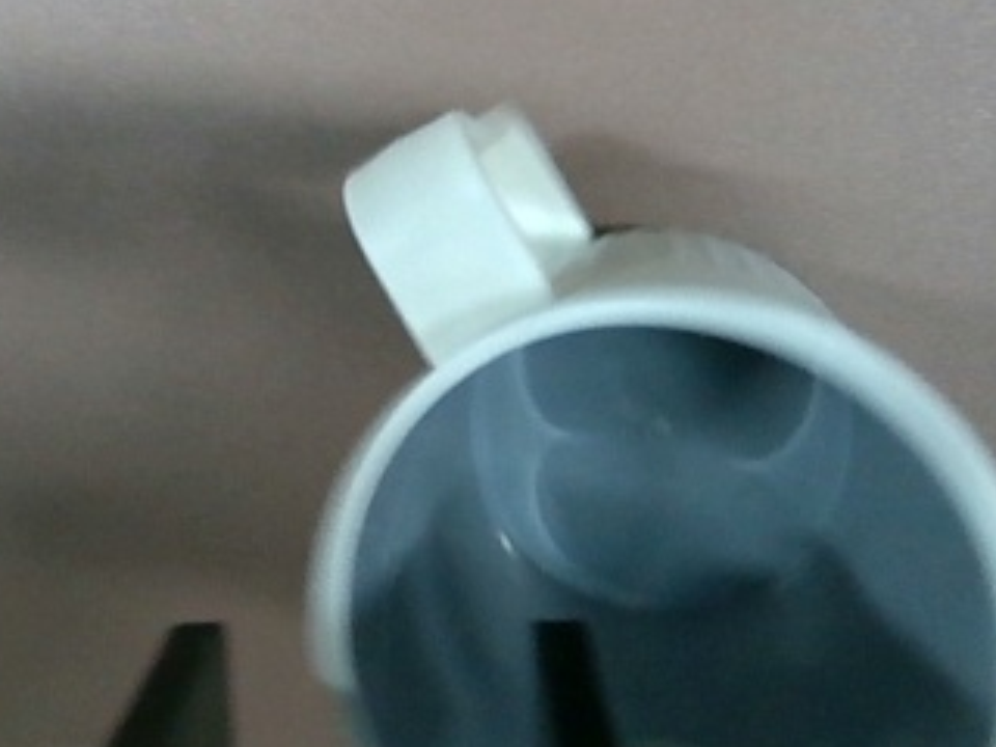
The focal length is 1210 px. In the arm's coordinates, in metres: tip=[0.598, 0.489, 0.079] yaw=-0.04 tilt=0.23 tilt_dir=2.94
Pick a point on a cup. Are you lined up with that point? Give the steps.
Cup: at (648, 446)
Where the gripper would land: (379, 679)
Offset right in the image: about 0.033 m
Offset up in the image: about 0.020 m
Image right, in the arm's axes = (cos(yaw), sin(yaw)) = (cos(-0.04), sin(-0.04)) = (0.999, -0.040)
Image up, in the arm's axes = (-sin(yaw), cos(yaw)) = (0.040, 0.999)
Move = offset right * image right + offset up * image up = 0.033 * (0.999, -0.040) + 0.020 * (0.040, 0.999) = (0.034, 0.019) m
Goal = tip + move = (0.598, 0.489) + (0.034, 0.019) = (0.632, 0.508) m
Length of the move = sqrt(0.034^2 + 0.019^2) = 0.039 m
Lined up (within 0.02 m)? 0.039 >= 0.02, so no
